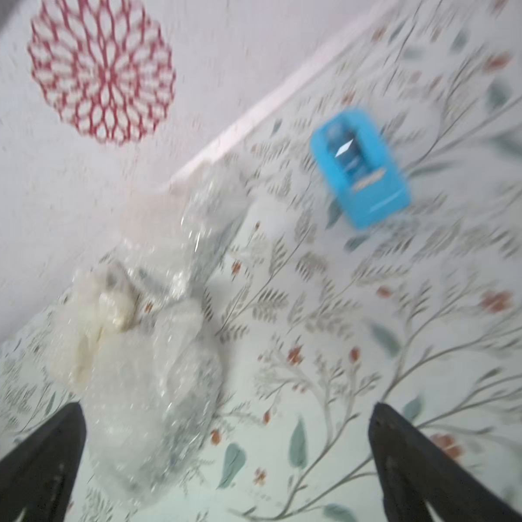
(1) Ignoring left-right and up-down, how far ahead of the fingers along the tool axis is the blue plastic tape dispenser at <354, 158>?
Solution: 20.1 cm
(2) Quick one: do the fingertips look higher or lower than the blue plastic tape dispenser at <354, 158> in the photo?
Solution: lower
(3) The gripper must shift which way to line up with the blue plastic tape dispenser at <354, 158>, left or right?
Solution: right
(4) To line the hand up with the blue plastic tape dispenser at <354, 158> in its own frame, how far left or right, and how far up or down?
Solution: 10.8 cm to the right, then 4.5 cm up
